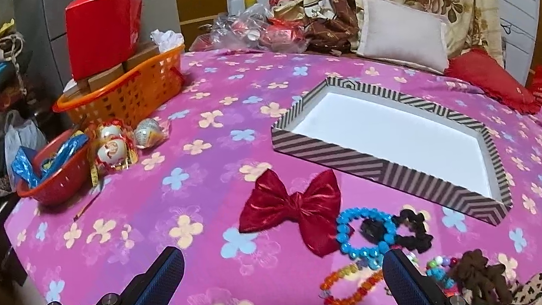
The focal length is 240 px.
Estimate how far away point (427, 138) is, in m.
0.337
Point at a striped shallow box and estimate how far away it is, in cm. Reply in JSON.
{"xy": [397, 176], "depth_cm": 24.9}
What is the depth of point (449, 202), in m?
0.232
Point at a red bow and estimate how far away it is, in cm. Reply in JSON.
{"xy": [315, 207], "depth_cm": 22.8}
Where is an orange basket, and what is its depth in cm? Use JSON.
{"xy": [155, 80], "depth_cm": 42.9}
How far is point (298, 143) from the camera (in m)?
0.293
